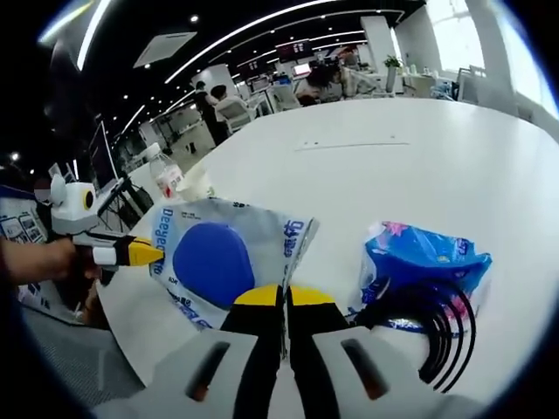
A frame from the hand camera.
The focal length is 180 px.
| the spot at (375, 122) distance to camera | 48cm. |
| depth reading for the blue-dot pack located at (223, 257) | 15cm. |
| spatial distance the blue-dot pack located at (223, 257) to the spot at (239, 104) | 278cm. |
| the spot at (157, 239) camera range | 20cm. |
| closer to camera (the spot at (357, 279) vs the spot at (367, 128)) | The spot at (357, 279). |
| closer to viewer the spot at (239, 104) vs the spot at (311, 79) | The spot at (311, 79). |
